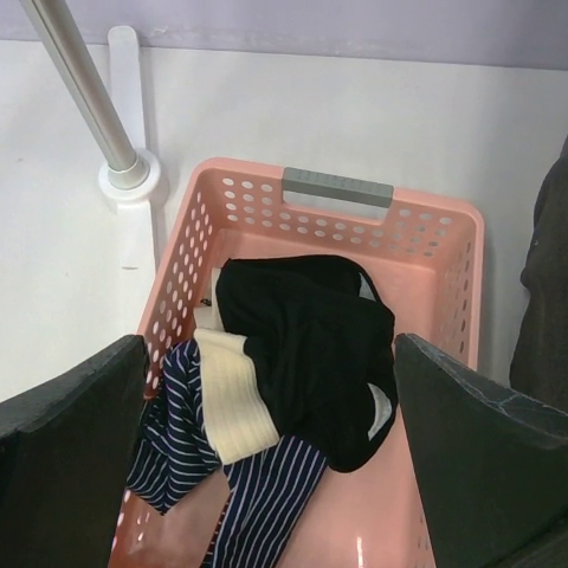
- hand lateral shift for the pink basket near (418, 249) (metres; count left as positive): -0.115
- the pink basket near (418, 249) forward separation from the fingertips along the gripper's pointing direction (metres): 0.196
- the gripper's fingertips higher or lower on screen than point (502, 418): higher
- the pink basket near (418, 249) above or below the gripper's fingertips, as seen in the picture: above
